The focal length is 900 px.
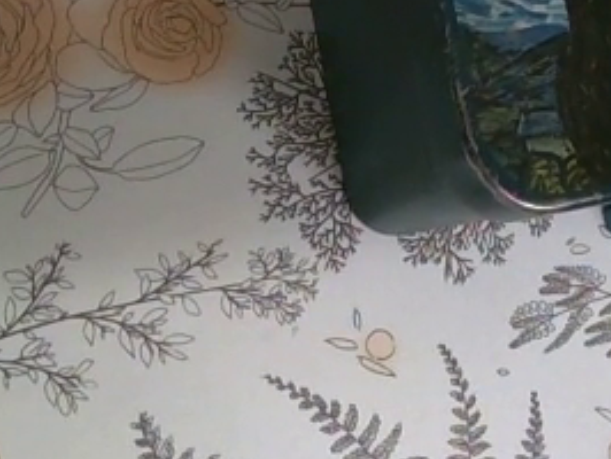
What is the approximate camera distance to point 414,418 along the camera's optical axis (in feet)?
0.718

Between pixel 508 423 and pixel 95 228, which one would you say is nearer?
pixel 95 228

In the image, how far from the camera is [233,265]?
8.30 inches

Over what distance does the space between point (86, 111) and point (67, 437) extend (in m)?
0.069

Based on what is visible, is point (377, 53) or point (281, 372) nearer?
point (377, 53)

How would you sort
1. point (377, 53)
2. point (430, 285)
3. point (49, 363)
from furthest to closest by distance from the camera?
point (430, 285) > point (49, 363) > point (377, 53)

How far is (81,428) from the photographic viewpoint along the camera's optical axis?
0.200m

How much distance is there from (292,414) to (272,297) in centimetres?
2.7

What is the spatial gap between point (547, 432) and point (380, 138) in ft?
0.309

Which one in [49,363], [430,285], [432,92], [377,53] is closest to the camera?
[432,92]

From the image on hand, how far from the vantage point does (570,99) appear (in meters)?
0.153

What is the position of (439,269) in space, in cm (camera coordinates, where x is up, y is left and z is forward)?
(-1.0, -3.4, 22.4)

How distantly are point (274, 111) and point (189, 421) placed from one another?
7.3cm

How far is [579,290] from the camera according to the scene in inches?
9.22

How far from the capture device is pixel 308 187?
0.217 metres

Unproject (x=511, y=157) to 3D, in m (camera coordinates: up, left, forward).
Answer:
(0.012, -0.035, 0.149)

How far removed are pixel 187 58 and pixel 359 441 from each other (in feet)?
0.322

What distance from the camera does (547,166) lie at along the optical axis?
0.151 m

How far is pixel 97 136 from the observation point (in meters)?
0.206

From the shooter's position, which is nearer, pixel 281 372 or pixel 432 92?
pixel 432 92

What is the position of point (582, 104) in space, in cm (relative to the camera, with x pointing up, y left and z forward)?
(2.2, -4.9, 15.4)

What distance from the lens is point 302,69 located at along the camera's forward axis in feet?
0.720

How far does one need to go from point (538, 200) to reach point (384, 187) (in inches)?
1.88
